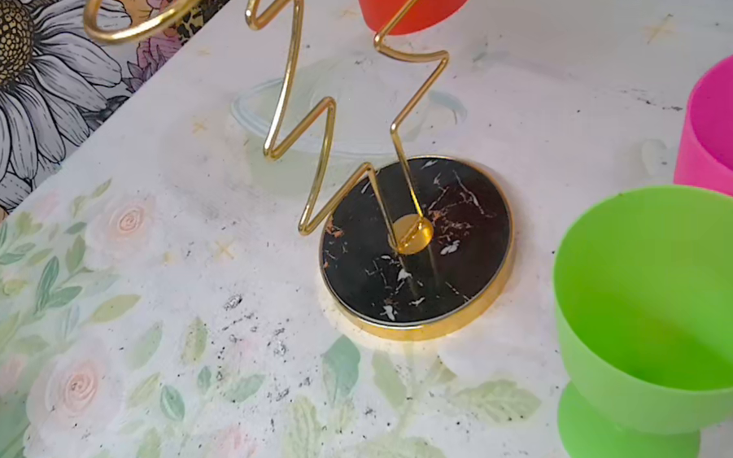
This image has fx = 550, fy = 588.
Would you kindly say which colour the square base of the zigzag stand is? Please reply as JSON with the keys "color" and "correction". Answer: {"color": "black with pale marbling and a gold rim", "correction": "The base is round, not square."}
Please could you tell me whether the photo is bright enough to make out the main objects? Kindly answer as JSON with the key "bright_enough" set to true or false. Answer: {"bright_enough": true}
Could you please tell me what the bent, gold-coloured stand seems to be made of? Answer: Metal wire
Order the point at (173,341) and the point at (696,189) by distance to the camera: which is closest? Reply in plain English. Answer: The point at (696,189) is the nearer one.
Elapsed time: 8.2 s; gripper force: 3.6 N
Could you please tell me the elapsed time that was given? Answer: 8.2 s
